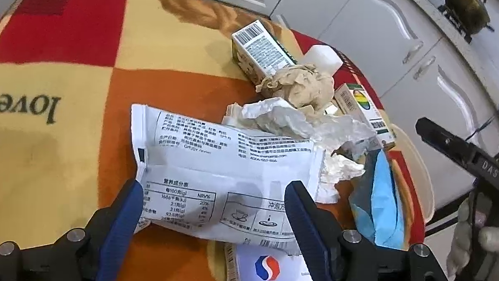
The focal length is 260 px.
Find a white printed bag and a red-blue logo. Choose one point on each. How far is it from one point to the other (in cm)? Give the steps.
White printed bag: at (217, 159), depth ≈ 14.9 cm
Red-blue logo: at (271, 268), depth ≈ 14.5 cm
Offset across the image ≈ 8.1 cm
Depth offset = 14.9 - 14.5 = 0.4 cm
Total distance = √(offset across the image² + depth offset²) = √(8.1² + 0.4²) = 8.1 cm
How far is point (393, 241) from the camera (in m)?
0.17
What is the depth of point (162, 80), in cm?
23.2
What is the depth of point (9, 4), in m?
0.74
